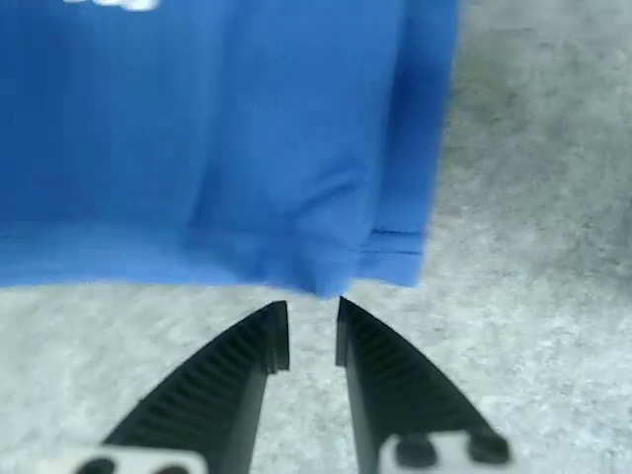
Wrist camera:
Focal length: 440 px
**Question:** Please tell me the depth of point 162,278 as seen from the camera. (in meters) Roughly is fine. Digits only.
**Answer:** 0.15

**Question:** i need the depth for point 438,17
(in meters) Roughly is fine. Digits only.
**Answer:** 0.13

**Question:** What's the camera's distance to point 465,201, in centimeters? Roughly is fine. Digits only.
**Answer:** 16

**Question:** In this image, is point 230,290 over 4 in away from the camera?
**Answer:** Yes

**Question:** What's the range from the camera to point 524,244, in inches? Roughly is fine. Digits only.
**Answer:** 7

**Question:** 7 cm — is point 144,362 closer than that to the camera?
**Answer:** No

